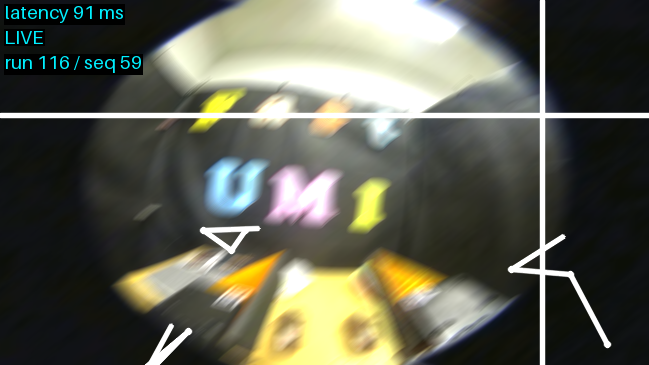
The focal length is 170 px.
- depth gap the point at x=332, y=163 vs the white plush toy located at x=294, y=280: 46 centimetres.
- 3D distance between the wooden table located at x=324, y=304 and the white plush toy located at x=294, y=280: 17 centimetres.
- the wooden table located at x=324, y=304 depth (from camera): 49 centimetres.
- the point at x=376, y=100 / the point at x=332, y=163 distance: 86 centimetres.
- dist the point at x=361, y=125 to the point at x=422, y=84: 177 centimetres.
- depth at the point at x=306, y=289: 60 centimetres.
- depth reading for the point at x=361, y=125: 108 centimetres.
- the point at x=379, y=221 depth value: 104 centimetres.
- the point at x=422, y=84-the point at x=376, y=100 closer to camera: The point at x=376, y=100.
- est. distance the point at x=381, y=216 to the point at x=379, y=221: 4 centimetres.
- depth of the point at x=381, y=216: 105 centimetres.
